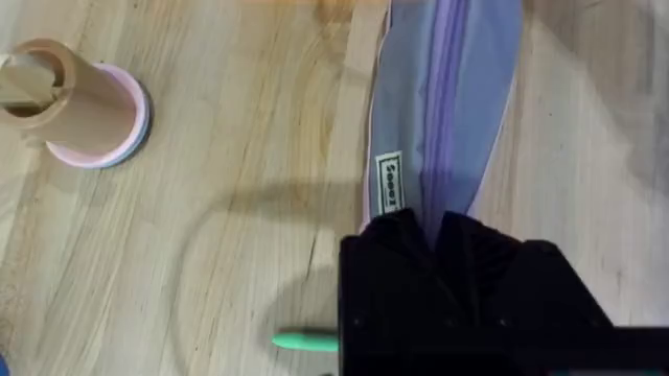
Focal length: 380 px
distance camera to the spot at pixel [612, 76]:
11.1 in
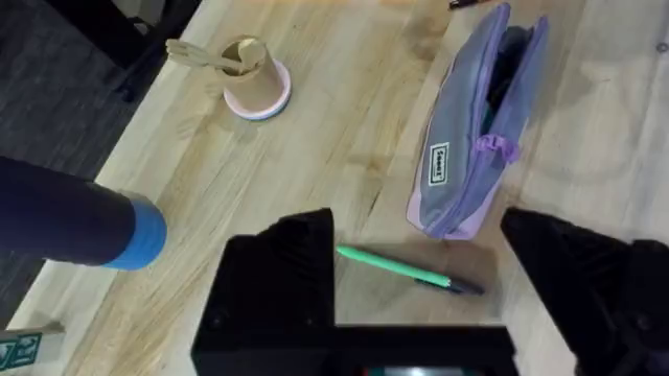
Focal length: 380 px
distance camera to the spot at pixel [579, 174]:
15.3 in
